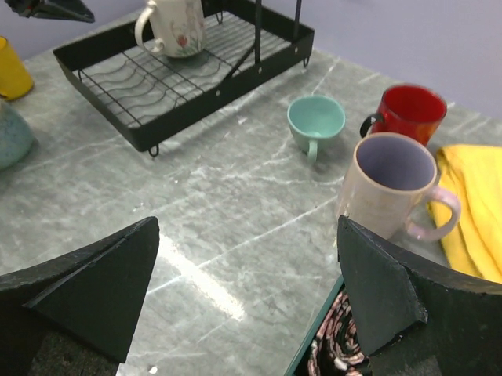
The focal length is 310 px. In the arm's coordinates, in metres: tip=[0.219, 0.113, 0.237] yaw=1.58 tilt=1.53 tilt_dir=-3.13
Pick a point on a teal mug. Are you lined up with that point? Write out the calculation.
Teal mug: at (316, 117)
Spot straight below the gripper: (259, 334)
Gap right in the picture ≈ 0.092 m
Gap up in the picture ≈ 0.316 m
Picture right, in the arm's axes = (cos(yaw), sin(yaw)) = (cos(1.58), sin(1.58)) = (-0.009, 1.000)
Picture up, in the arm's axes = (-sin(yaw), cos(yaw)) = (-1.000, -0.009)
Move = gap right × picture right + gap up × picture up = 0.092 × (-0.009, 1.000) + 0.316 × (-1.000, -0.009) = (-0.317, 0.089) m
Goal = tip + move = (0.219, 0.113) + (-0.317, 0.089) = (-0.098, 0.202) m
Length of the move = √((-0.317)² + 0.089²) = 0.329 m
Lined up (within 0.02 m)? 0.329 ≥ 0.02, so no
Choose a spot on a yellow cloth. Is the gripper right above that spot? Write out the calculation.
Yellow cloth: at (471, 168)
Spot straight below the gripper: (259, 334)
Gap right in the picture ≈ 0.297 m
Gap up in the picture ≈ 0.206 m
Picture right, in the arm's axes = (cos(yaw), sin(yaw)) = (cos(1.58), sin(1.58)) = (-0.009, 1.000)
Picture up, in the arm's axes = (-sin(yaw), cos(yaw)) = (-1.000, -0.009)
Move = gap right × picture right + gap up × picture up = 0.297 × (-0.009, 1.000) + 0.206 × (-1.000, -0.009) = (-0.209, 0.295) m
Goal = tip + move = (0.219, 0.113) + (-0.209, 0.295) = (0.010, 0.408) m
Length of the move = √((-0.209)² + 0.295²) = 0.362 m
Lined up (within 0.02 m)? 0.362 ≥ 0.02, so no
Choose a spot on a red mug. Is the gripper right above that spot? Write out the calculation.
Red mug: at (412, 111)
Spot straight below the gripper: (259, 334)
Gap right in the picture ≈ 0.238 m
Gap up in the picture ≈ 0.307 m
Picture right, in the arm's axes = (cos(yaw), sin(yaw)) = (cos(1.58), sin(1.58)) = (-0.009, 1.000)
Picture up, in the arm's axes = (-sin(yaw), cos(yaw)) = (-1.000, -0.009)
Move = gap right × picture right + gap up × picture up = 0.238 × (-0.009, 1.000) + 0.307 × (-1.000, -0.009) = (-0.309, 0.235) m
Goal = tip + move = (0.219, 0.113) + (-0.309, 0.235) = (-0.090, 0.348) m
Length of the move = √((-0.309)² + 0.235²) = 0.388 m
Lined up (within 0.02 m)? 0.388 ≥ 0.02, so no
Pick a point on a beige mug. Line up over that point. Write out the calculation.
Beige mug: at (391, 175)
Spot straight below the gripper: (259, 334)
Gap right in the picture ≈ 0.164 m
Gap up in the picture ≈ 0.167 m
Picture right, in the arm's axes = (cos(yaw), sin(yaw)) = (cos(1.58), sin(1.58)) = (-0.009, 1.000)
Picture up, in the arm's axes = (-sin(yaw), cos(yaw)) = (-1.000, -0.009)
Move = gap right × picture right + gap up × picture up = 0.164 × (-0.009, 1.000) + 0.167 × (-1.000, -0.009) = (-0.168, 0.162) m
Goal = tip + move = (0.219, 0.113) + (-0.168, 0.162) = (0.051, 0.275) m
Length of the move = √((-0.168)² + 0.162²) = 0.233 m
Lined up already (within 0.02 m)? 0.233 ≥ 0.02, so no
